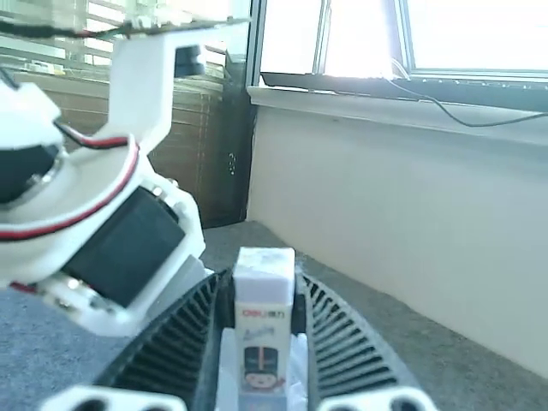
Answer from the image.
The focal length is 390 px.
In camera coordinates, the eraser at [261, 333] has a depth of 12cm.
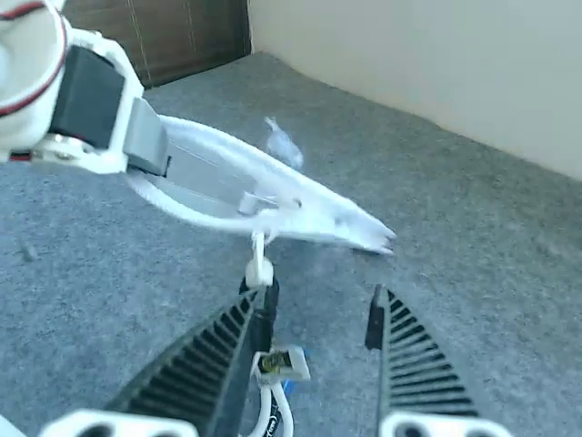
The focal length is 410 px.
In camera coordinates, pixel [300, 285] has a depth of 33cm.
